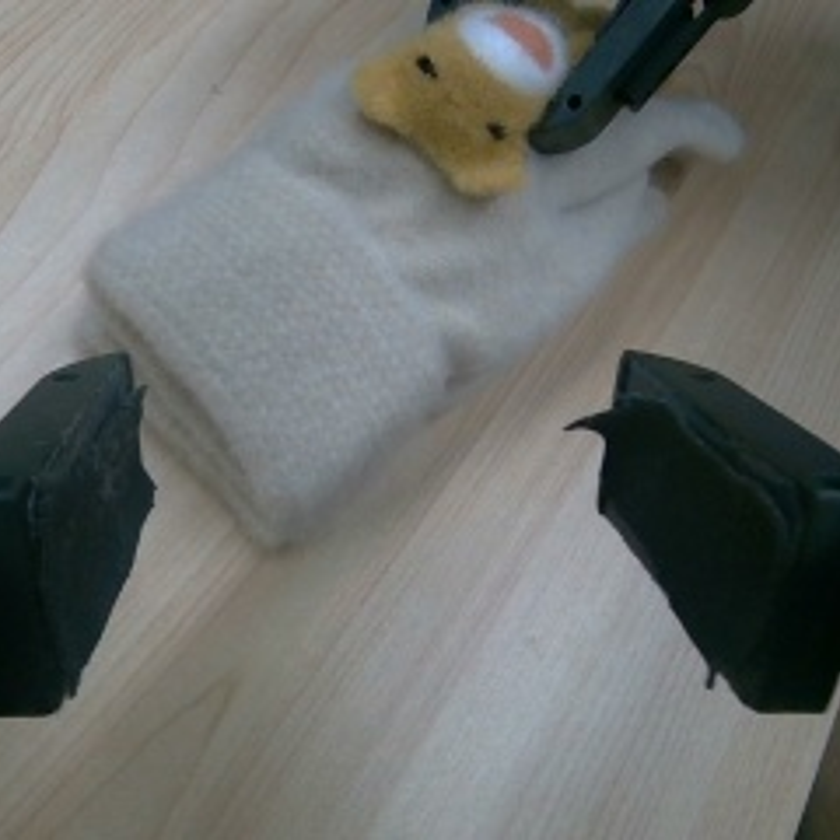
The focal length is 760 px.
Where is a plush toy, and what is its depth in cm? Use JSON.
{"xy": [460, 89], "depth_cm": 15.6}
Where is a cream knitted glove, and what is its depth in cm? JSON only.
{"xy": [323, 288], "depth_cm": 16.2}
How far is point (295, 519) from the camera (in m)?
0.171
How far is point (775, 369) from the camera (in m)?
0.224
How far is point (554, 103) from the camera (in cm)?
15.8
